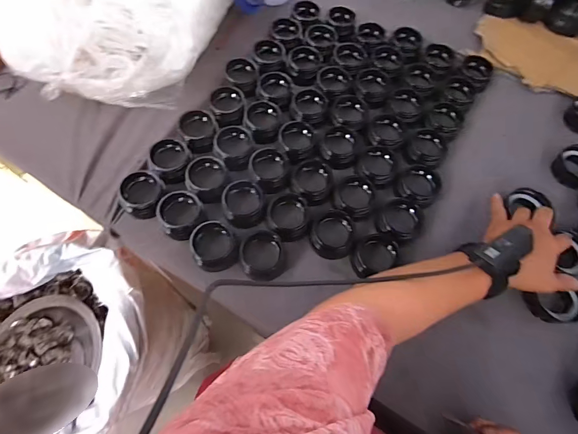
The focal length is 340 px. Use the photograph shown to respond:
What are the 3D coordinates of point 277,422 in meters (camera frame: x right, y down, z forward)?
(-0.006, 0.113, 0.189)

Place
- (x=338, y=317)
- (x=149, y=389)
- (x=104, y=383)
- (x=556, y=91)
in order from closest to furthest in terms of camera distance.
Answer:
1. (x=338, y=317)
2. (x=556, y=91)
3. (x=104, y=383)
4. (x=149, y=389)

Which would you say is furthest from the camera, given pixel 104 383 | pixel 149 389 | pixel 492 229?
pixel 149 389

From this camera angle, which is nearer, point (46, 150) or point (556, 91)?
point (46, 150)

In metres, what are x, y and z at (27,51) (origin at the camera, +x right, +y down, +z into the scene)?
(-0.384, -0.242, 0.504)

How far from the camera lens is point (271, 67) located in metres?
0.644

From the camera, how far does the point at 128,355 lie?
712 millimetres

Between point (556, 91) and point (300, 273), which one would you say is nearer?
point (300, 273)

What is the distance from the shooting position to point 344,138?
576 millimetres

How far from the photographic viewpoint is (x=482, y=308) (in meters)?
0.473

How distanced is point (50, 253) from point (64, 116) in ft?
0.995

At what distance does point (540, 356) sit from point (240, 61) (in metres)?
0.628

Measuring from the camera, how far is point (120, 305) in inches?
28.61

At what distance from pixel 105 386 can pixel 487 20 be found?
1.147m

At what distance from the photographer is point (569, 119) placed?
622mm

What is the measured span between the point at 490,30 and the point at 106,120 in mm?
834

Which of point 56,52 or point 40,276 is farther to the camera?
point 40,276

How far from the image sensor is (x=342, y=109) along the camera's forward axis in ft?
1.970

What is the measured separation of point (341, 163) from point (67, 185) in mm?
434

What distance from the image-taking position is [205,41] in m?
0.604

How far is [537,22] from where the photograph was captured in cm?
71.7

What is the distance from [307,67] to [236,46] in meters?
0.163

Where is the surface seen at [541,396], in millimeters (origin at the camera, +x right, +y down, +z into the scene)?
(315, 224, 428)
